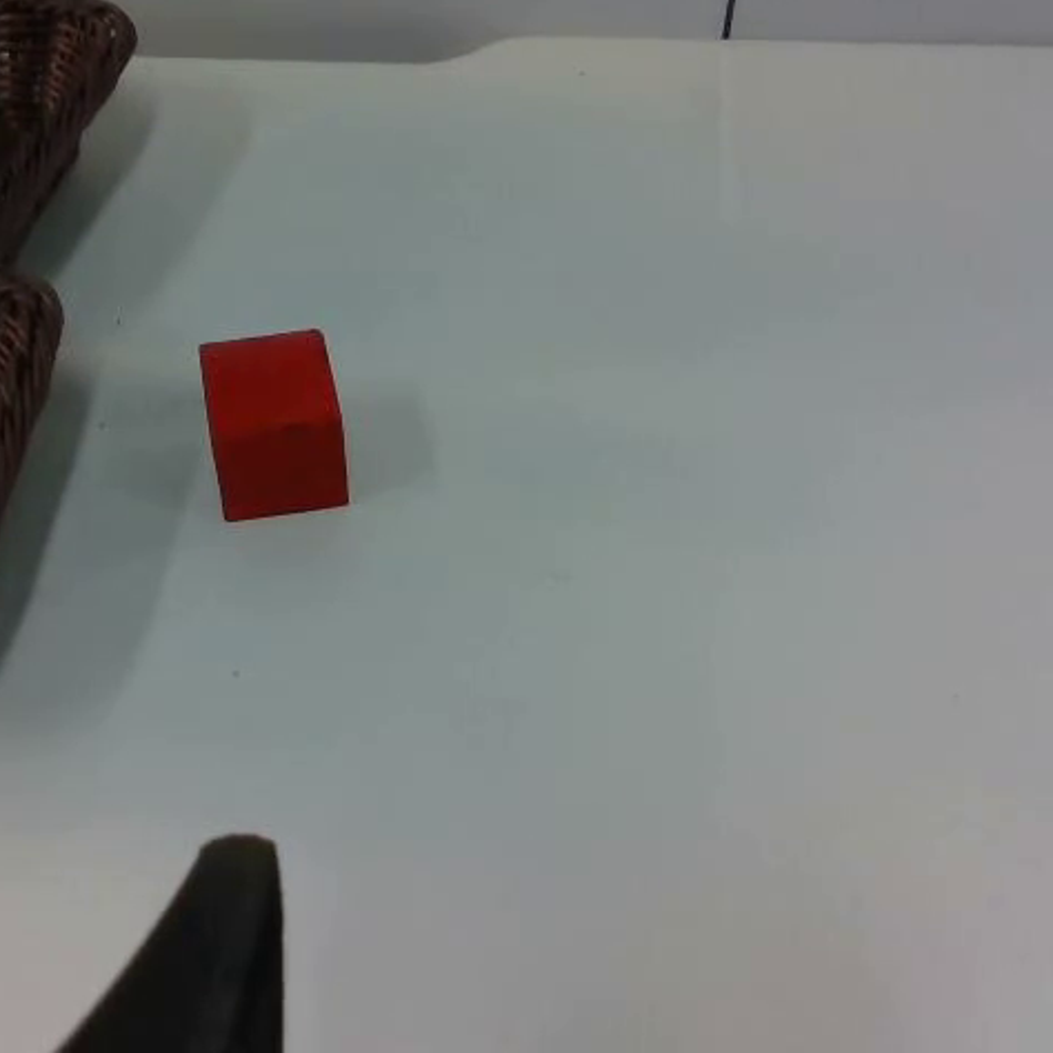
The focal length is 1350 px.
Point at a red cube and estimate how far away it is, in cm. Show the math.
Pixel: (272, 423)
Endpoints: (262, 337), (288, 513)
Span in pixels = sqrt((288 - 262)^2 + (513 - 337)^2) = 178 px
Physical span: about 6.6 cm
Distance from the camera = focal length * physical span / span in pixels = 1350 * 6.6 / 178 = 50.1 cm
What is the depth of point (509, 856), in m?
0.419
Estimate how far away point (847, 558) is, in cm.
48.7
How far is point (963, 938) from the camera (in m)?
0.395
